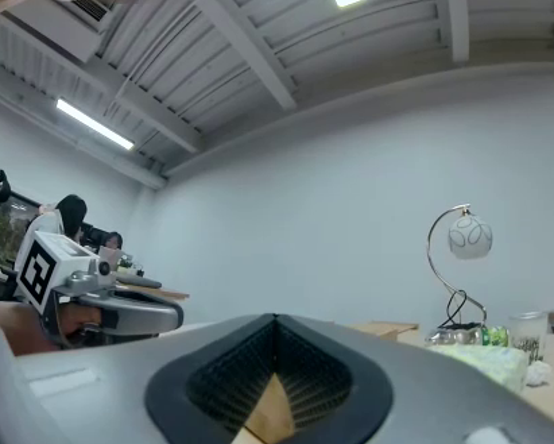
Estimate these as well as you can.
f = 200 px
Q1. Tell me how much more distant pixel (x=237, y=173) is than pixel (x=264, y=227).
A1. 0.45 m

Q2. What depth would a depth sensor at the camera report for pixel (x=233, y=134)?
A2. 2.35 m

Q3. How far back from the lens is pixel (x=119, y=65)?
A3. 1.70 m

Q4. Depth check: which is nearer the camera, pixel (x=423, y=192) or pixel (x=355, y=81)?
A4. pixel (x=423, y=192)

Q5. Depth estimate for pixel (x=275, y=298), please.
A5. 1.46 m

